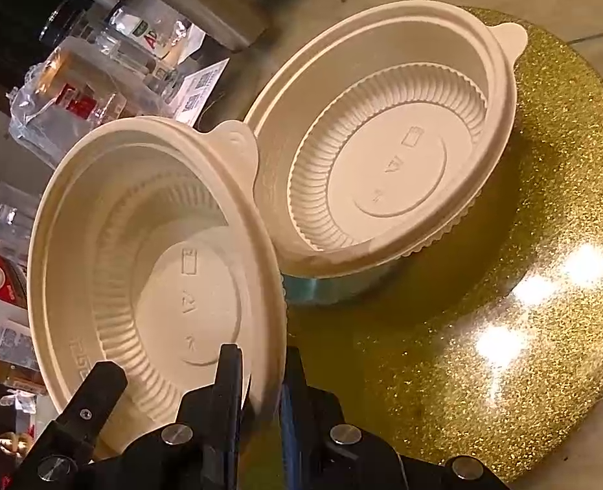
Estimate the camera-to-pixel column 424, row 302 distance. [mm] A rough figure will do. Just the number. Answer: 167
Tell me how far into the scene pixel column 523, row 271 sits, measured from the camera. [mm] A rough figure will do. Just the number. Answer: 143
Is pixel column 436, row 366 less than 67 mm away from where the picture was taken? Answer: no
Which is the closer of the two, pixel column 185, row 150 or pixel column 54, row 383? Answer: pixel column 185, row 150
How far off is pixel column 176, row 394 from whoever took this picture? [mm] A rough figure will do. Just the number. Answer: 170
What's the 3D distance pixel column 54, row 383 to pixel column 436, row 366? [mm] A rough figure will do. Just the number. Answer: 175
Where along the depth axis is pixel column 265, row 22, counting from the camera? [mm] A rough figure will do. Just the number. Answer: 386
